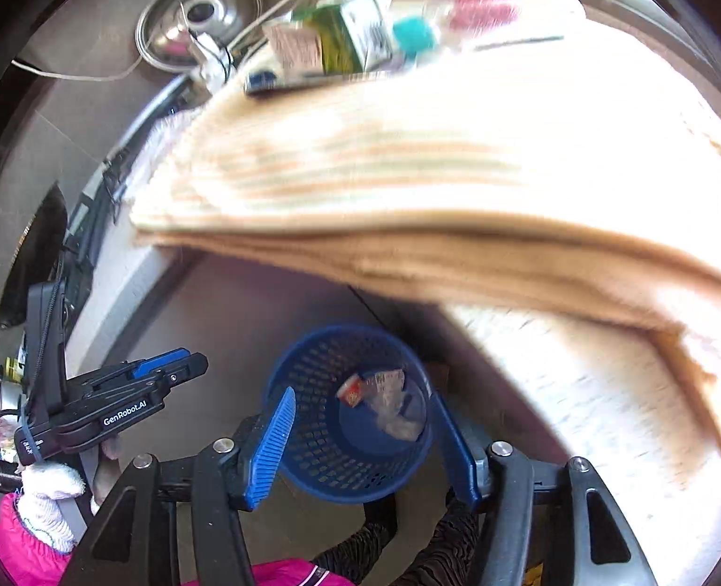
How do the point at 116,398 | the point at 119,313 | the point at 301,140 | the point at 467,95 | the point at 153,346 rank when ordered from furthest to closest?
the point at 153,346, the point at 119,313, the point at 301,140, the point at 467,95, the point at 116,398

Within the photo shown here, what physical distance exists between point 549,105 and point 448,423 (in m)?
0.160

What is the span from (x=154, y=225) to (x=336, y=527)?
2.876ft

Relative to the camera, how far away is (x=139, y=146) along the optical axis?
1.193 feet

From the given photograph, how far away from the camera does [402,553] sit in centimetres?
56.1

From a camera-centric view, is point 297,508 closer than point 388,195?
No

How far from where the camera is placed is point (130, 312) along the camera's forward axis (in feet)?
0.774

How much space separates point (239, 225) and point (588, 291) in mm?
194

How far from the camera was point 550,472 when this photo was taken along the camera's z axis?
0.061 metres

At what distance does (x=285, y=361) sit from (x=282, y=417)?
305 mm

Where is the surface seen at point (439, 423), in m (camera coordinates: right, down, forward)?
(0.029, 0.047, 0.093)

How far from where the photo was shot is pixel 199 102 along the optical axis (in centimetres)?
35.5

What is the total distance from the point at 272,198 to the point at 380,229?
0.258 ft

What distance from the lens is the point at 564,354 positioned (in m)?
0.091

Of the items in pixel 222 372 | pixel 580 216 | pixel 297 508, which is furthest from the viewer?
pixel 297 508

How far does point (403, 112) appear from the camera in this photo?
0.133 metres

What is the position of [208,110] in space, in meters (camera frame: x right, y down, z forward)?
(-0.177, -0.220, 0.257)

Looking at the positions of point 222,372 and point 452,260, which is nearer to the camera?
point 452,260

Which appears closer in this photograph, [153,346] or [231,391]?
[153,346]

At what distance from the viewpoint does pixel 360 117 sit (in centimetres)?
14.8

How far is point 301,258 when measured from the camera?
171mm

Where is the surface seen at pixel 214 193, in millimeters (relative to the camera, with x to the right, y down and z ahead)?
(-110, -77, 190)

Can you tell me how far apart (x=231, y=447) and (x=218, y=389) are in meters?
0.449
